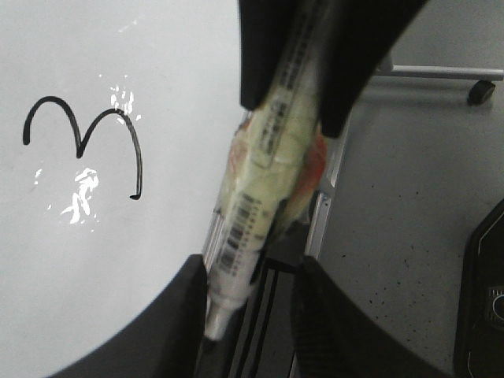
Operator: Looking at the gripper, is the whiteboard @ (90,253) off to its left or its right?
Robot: left
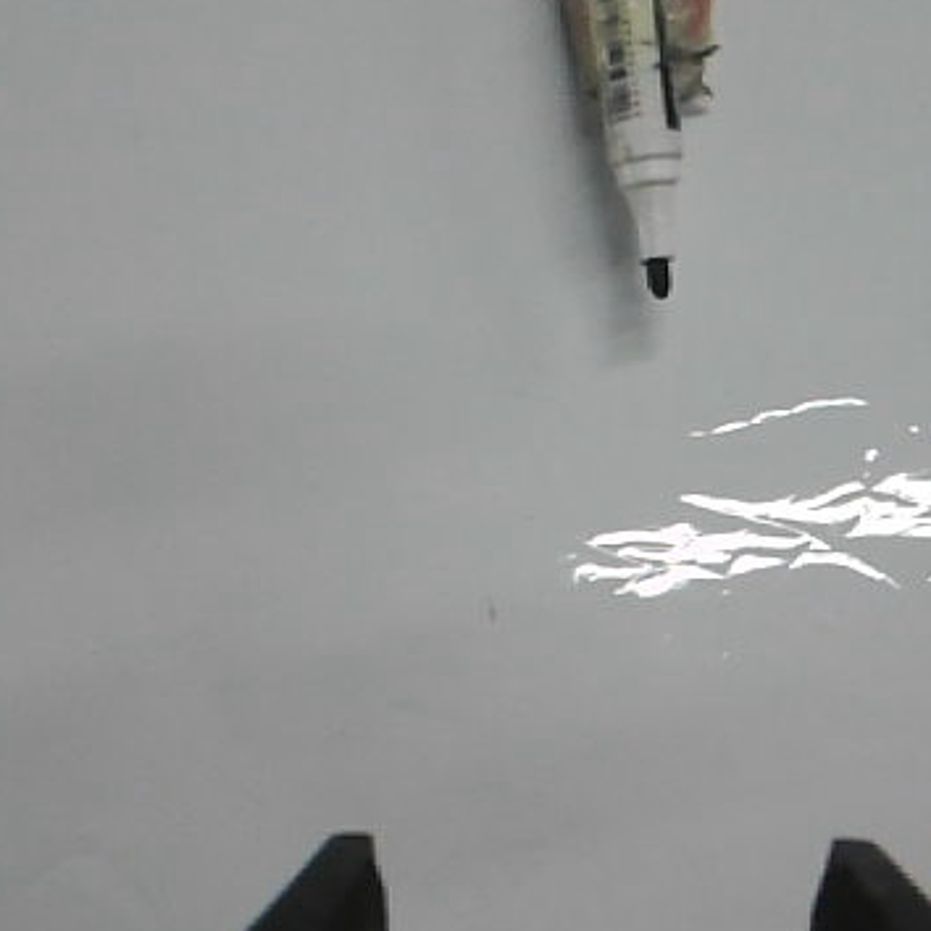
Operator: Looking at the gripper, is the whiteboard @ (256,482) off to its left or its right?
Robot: left
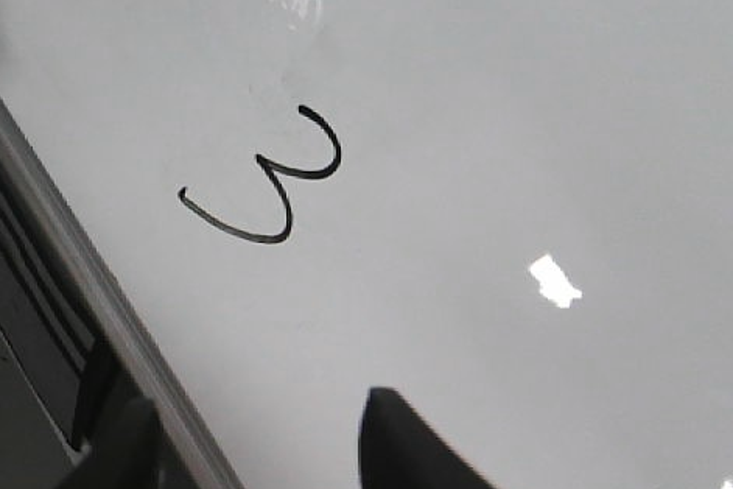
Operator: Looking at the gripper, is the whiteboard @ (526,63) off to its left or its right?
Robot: right
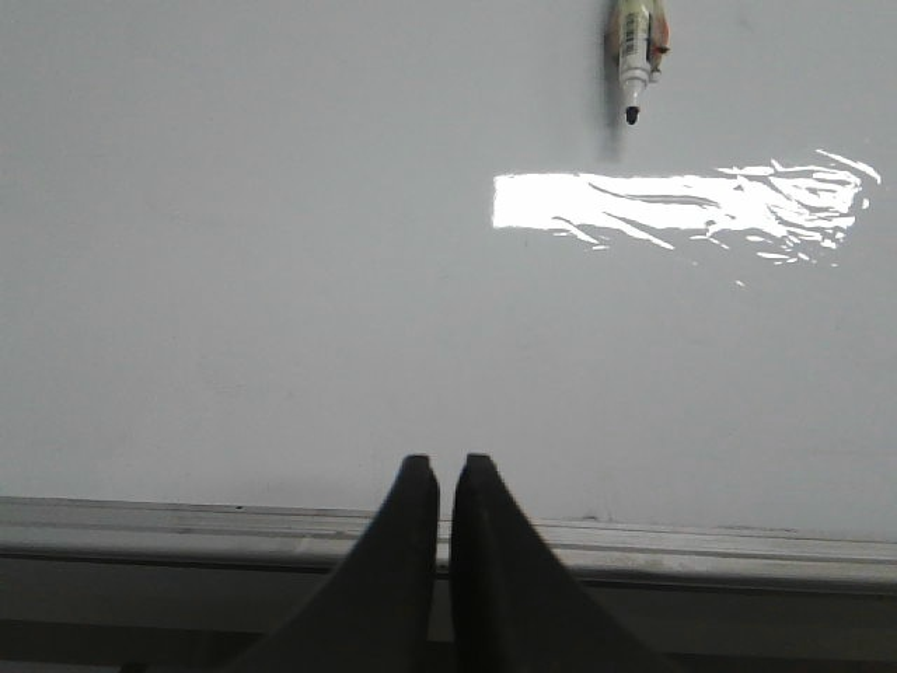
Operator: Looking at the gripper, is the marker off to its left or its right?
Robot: right
